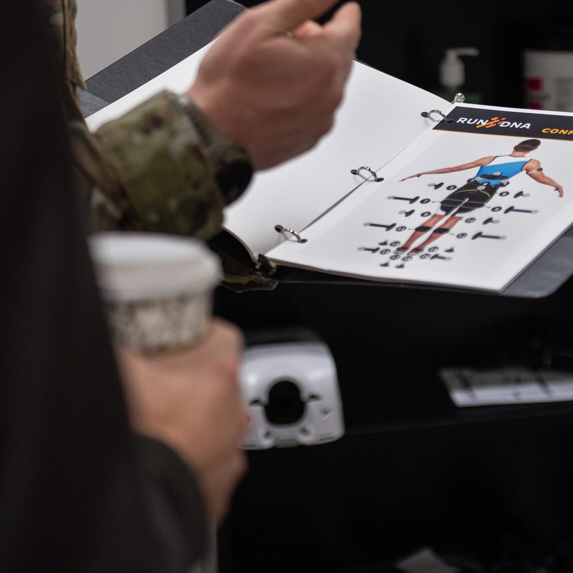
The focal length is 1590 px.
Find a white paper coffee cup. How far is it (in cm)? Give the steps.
Pixel: (154, 288)
Edges: (97, 234), (201, 334)
Size in pixels = √((201 − 97)² + (334 − 234)²) = 144 px
Actual size ≈ 8.6 cm
Distance from the camera = focal length × actual size ÷ size in pixels = 1590 × 8.6 ÷ 144 = 95.0 cm
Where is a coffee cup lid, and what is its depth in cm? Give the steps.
Pixel: (152, 265)
Edges: (94, 261), (221, 270)
Size in pixels = √((221 − 94)² + (270 − 261)²) = 127 px
Actual size ≈ 7.5 cm
Distance from the camera = focal length × actual size ÷ size in pixels = 1590 × 7.5 ÷ 127 = 93.9 cm
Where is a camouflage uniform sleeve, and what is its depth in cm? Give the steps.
Pixel: (158, 171)
Edges: (124, 115), (199, 238)
Size in pixels = √((199 − 124)² + (238 − 115)²) = 144 px
Actual size ≈ 11.3 cm
Distance from the camera = focal length × actual size ÷ size in pixels = 1590 × 11.3 ÷ 144 = 124.8 cm
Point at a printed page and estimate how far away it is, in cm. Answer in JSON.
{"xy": [476, 197], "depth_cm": 145.5}
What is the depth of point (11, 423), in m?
0.832
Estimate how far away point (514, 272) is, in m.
1.304
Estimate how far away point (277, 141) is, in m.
1.336
